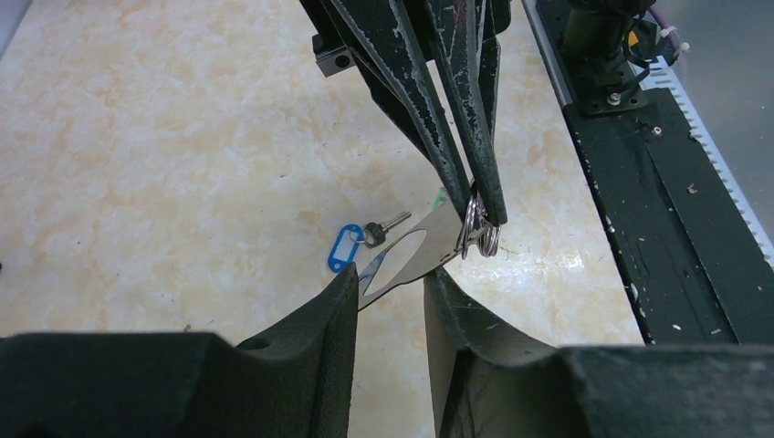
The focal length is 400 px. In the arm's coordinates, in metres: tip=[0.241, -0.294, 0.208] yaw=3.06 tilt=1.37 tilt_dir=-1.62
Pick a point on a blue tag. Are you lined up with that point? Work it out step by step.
Blue tag: at (350, 234)
Going straight down, the gripper lands at: (420, 356)
Gap right in the picture ≈ -0.062 m
Gap up in the picture ≈ 0.109 m
Picture right, in the arm's axes = (cos(yaw), sin(yaw)) = (cos(3.06), sin(3.06)) = (-0.997, 0.082)
Picture up, in the arm's axes = (-sin(yaw), cos(yaw)) = (-0.082, -0.997)
Move = gap right · picture right + gap up · picture up = -0.062 · (-0.997, 0.082) + 0.109 · (-0.082, -0.997) = (0.053, -0.114) m
New position = tip + move = (0.241, -0.294) + (0.053, -0.114) = (0.294, -0.408) m
Distance to move = √(0.053² + (-0.114)²) = 0.126 m
Lined up (within 0.02 m)? 0.126 ≥ 0.02, so no
